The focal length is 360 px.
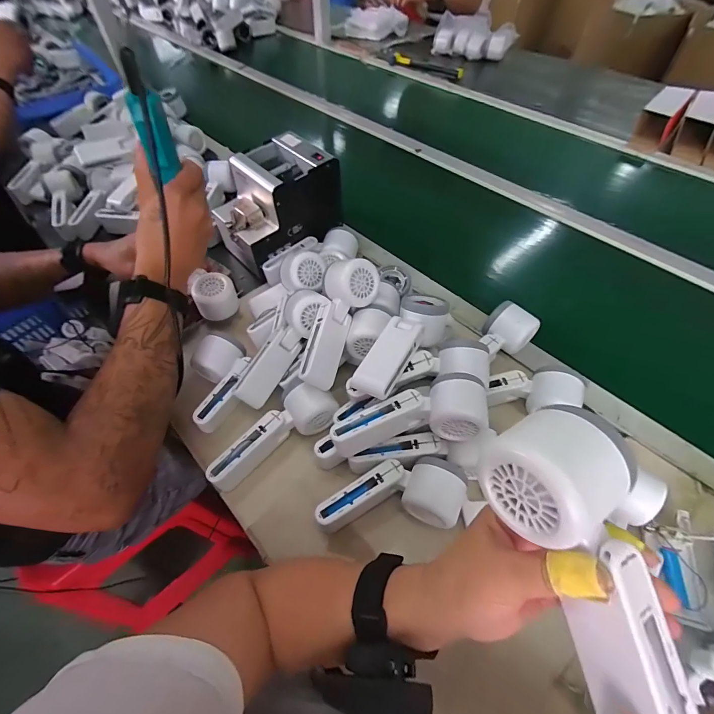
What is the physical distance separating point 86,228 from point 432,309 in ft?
2.068

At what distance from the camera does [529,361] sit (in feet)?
1.706

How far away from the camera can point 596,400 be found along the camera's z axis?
1.570 ft

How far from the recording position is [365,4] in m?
1.267

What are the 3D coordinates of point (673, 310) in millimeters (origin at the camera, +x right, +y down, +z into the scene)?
(987, -143, 1169)

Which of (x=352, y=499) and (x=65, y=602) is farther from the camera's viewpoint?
(x=65, y=602)

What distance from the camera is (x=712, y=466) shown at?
0.426 meters

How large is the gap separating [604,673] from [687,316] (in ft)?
4.365

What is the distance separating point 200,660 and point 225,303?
1.311 ft

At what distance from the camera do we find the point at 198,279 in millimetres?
502

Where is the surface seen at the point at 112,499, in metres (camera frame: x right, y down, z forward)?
(-0.221, 0.129, 0.319)

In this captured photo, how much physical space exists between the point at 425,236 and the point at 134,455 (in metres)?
1.482

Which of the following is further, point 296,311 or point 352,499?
point 296,311

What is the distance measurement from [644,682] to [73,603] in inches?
32.06

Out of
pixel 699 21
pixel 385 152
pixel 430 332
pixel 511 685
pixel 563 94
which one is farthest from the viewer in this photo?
pixel 699 21

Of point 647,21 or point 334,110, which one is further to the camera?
point 647,21

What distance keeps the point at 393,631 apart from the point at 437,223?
1538mm

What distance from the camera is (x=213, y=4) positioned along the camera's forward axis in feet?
3.795

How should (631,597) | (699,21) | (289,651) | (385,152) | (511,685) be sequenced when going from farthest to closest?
(699,21)
(385,152)
(511,685)
(289,651)
(631,597)

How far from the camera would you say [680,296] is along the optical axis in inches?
45.27

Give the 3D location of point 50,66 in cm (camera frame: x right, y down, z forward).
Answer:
(-84.6, -80.2, 99.1)

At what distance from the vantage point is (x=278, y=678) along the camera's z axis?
0.270m

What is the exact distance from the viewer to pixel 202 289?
1.616 feet
